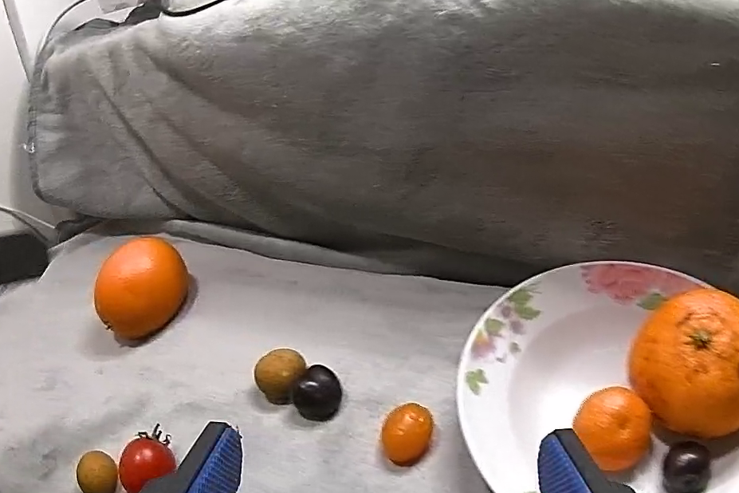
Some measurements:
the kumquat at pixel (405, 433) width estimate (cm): 2.5
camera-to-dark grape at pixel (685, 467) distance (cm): 17.6
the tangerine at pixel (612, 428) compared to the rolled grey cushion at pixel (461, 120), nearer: tangerine
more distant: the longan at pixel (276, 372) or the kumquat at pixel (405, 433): longan
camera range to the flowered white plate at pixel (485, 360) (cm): 23.4
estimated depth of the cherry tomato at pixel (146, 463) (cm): 21.6
